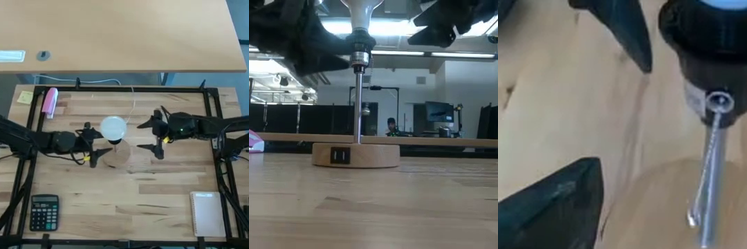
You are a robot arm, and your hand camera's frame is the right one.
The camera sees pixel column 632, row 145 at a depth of 39 cm.
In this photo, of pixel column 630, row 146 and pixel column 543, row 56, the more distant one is pixel column 543, row 56.
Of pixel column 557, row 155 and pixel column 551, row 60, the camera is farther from pixel column 551, row 60.
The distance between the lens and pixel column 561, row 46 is 49 cm.
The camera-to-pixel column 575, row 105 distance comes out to 43 cm.
